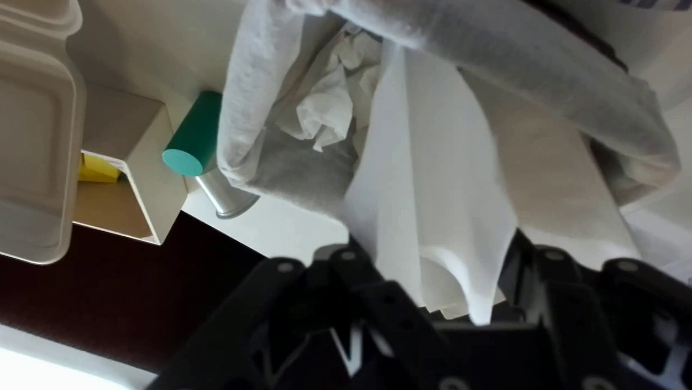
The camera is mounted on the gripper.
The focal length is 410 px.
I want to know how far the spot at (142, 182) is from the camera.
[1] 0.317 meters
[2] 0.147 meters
1
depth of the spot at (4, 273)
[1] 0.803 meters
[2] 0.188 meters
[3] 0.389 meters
1
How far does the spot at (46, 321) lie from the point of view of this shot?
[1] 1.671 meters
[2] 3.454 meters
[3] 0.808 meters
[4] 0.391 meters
3
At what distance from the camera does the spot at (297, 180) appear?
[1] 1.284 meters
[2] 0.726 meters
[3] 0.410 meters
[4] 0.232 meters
4
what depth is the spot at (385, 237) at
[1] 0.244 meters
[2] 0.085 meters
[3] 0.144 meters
3
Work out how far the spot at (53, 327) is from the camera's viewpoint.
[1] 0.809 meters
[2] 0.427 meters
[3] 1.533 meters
1
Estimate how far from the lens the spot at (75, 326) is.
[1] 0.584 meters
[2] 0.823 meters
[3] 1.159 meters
2
